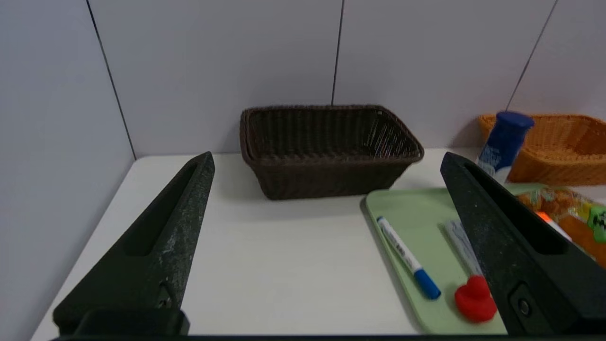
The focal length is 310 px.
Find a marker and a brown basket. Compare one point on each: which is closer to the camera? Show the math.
Marker: at (430, 289), depth ≈ 38.1 cm
Brown basket: at (323, 150), depth ≈ 64.3 cm
Comparison: 38.1 < 64.3
Closer: marker
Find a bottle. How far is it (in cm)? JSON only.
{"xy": [514, 123], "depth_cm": 47.5}
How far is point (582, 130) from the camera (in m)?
0.69
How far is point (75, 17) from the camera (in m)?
0.43
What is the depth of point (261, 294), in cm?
38.2
